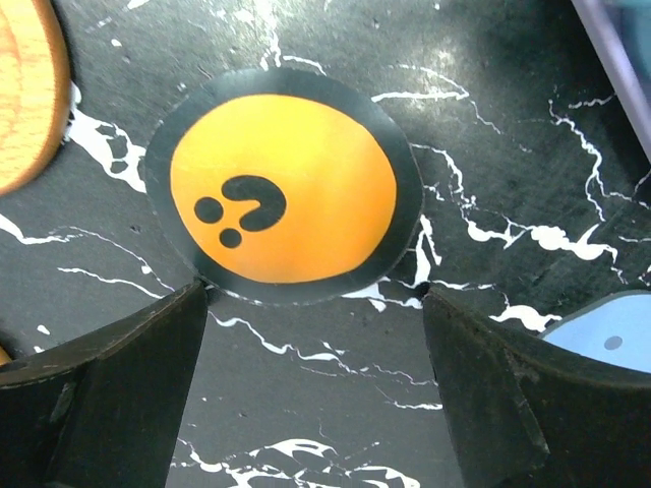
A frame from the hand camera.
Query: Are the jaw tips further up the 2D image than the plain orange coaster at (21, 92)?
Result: no
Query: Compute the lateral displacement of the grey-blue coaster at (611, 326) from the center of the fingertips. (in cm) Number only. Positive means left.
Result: -11.8
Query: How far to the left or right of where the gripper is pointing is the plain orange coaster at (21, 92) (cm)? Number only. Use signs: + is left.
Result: +8.4
